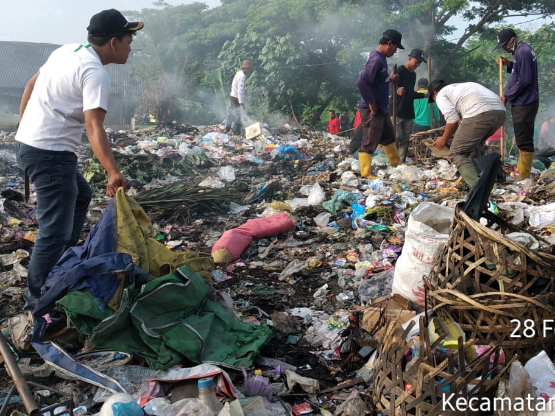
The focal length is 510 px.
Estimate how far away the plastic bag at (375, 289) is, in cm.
341.4
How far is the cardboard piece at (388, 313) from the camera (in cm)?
278.3
